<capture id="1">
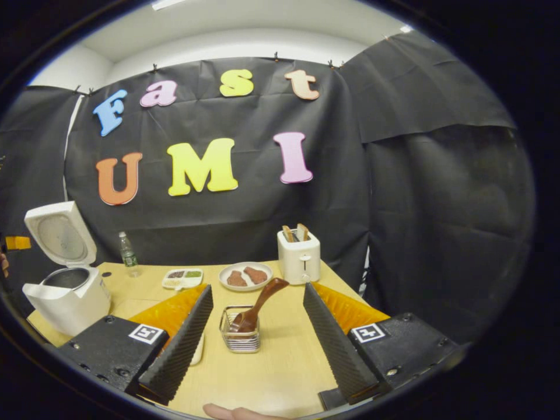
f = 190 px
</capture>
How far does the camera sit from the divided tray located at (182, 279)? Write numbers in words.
Five hundred ninety-nine millimetres
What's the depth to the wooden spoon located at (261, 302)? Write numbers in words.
Three hundred one millimetres
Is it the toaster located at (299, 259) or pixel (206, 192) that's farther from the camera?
Pixel (206, 192)
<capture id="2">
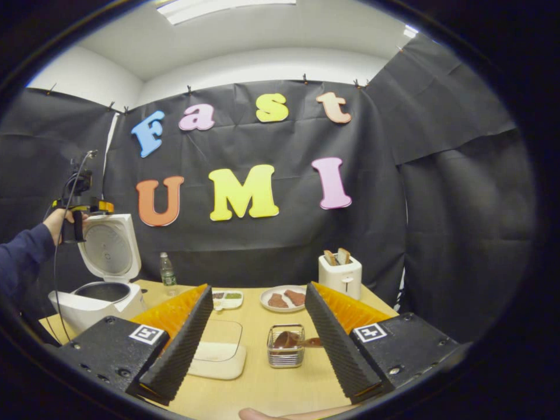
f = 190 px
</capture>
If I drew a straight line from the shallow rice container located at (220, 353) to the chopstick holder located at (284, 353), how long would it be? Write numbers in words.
One hundred seventy-two millimetres
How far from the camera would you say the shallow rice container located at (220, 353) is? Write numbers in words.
Two hundred ninety-nine millimetres
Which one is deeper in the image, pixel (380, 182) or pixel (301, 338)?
Pixel (380, 182)
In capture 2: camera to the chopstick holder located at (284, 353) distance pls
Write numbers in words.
Two hundred sixty-one millimetres
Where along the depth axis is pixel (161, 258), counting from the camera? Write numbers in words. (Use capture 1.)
Seven hundred ninety-five millimetres
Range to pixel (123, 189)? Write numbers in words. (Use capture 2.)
Eight hundred fifty millimetres
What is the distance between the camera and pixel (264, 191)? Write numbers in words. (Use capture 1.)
Nine hundred one millimetres
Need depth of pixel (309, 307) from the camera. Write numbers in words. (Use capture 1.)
One hundred twenty-nine millimetres
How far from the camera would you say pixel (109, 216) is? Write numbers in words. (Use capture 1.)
Seven hundred three millimetres
